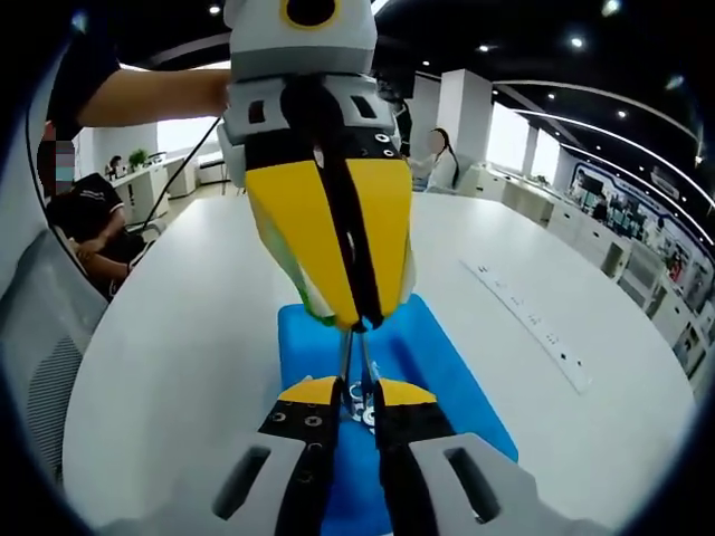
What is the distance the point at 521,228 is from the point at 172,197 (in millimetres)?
4458

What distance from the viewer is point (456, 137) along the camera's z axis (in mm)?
3231

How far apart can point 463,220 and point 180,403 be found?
663 mm

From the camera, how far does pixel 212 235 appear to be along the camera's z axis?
0.39 meters

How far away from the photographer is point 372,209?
0.198 feet

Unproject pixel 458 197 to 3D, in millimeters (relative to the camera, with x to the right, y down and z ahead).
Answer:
(383, -293, 824)

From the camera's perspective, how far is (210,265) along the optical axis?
0.999ft

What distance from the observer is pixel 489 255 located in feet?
1.37

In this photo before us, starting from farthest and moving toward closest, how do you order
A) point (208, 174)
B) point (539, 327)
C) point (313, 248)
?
point (208, 174), point (539, 327), point (313, 248)

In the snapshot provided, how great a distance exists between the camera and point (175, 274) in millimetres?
277

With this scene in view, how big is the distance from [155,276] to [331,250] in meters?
0.37

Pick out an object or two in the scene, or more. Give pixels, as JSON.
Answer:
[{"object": "tweezers", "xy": [344, 360]}]

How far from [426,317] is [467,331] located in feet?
0.30

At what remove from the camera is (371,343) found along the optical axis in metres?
0.22

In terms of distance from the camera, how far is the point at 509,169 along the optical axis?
4.17m

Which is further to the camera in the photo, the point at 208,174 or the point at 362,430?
the point at 208,174

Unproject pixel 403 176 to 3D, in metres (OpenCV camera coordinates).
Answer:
(0.013, -0.029, 0.067)

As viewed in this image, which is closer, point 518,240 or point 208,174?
point 518,240
